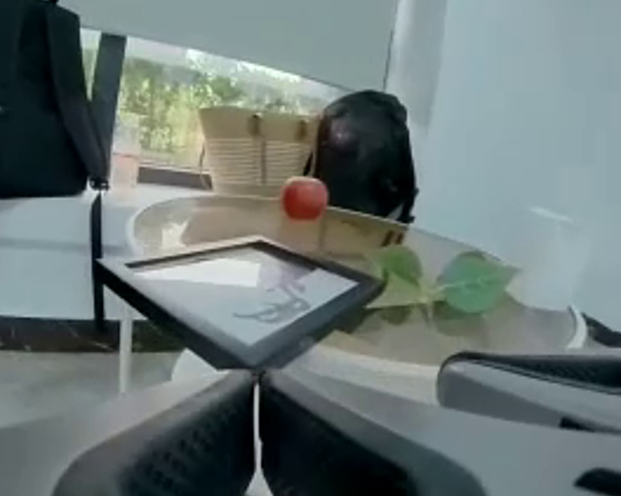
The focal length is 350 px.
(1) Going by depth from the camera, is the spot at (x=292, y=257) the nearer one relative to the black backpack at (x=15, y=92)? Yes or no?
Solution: Yes.
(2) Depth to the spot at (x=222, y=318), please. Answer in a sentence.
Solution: The spot at (x=222, y=318) sits 21.5 centimeters from the camera.
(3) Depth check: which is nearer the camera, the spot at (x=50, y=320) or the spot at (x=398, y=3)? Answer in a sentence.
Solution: Of the spot at (x=50, y=320) and the spot at (x=398, y=3), the shallower in depth is the spot at (x=50, y=320).
